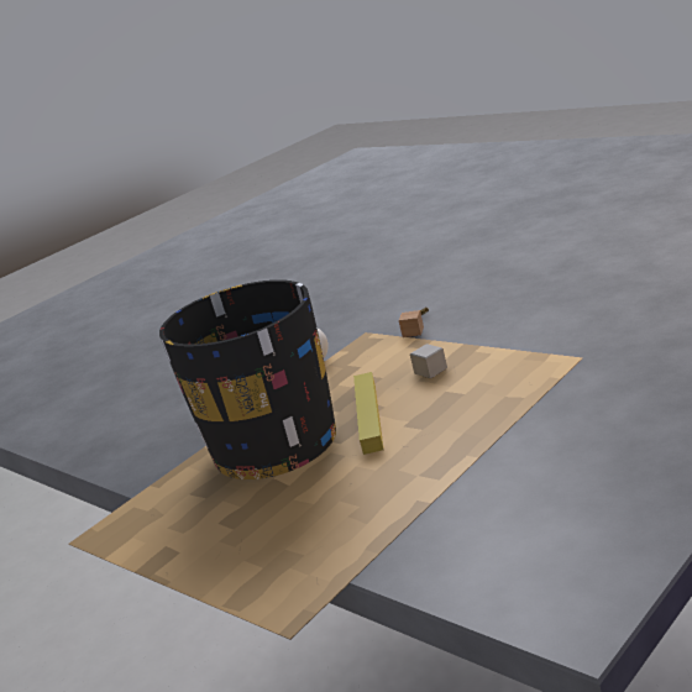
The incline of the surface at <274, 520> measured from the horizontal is 0 deg.
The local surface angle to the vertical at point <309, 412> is 5 deg.
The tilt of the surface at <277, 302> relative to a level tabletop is 88 deg.
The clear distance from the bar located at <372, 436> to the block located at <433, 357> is 40mm.
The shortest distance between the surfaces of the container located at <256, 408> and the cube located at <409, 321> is 158mm.
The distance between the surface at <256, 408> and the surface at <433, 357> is 207mm.
